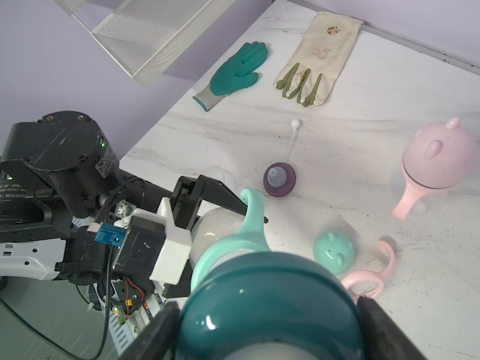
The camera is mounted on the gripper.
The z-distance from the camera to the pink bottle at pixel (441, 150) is 0.260 m.
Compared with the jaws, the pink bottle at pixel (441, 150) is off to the right.
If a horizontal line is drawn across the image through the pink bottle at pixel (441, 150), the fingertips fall below it.
